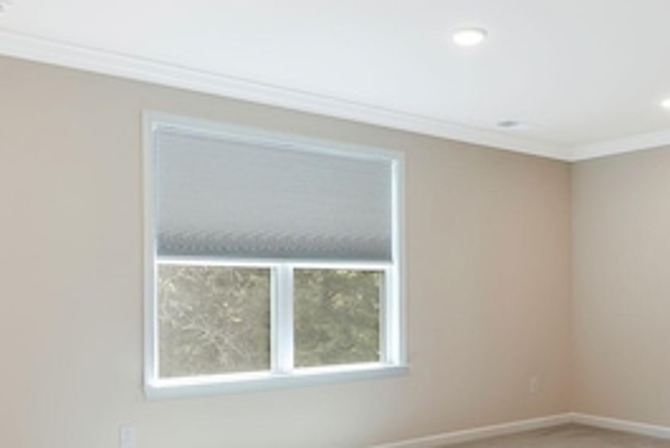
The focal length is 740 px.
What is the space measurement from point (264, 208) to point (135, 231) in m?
0.88

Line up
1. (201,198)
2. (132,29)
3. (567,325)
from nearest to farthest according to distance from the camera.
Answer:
1. (132,29)
2. (201,198)
3. (567,325)

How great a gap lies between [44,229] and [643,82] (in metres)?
3.54

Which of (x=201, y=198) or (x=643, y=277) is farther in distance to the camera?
(x=643, y=277)

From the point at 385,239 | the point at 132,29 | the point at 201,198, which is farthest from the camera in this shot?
the point at 385,239

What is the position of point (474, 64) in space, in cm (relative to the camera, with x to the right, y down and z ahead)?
(79, -87, 427)

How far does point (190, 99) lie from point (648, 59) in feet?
8.54

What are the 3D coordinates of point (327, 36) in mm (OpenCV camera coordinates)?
(-26, -909, 3861)

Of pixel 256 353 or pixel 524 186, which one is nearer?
pixel 256 353

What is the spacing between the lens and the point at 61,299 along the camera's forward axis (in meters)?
3.98

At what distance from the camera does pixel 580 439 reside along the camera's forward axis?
5.62m

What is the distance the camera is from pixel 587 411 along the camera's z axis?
6.25 m

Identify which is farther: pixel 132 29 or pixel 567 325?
pixel 567 325

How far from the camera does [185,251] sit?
14.6 ft

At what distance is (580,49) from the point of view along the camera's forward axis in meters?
3.98

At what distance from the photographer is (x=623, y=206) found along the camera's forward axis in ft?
20.1

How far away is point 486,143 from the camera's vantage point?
5993mm

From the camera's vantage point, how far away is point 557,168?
21.5 ft

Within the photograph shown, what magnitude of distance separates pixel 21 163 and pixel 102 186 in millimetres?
415

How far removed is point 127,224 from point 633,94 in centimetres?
324

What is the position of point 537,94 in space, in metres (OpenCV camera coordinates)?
(1.32, -0.81, 4.87)

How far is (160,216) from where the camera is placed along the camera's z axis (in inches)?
173

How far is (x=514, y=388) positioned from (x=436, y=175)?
1.89 meters
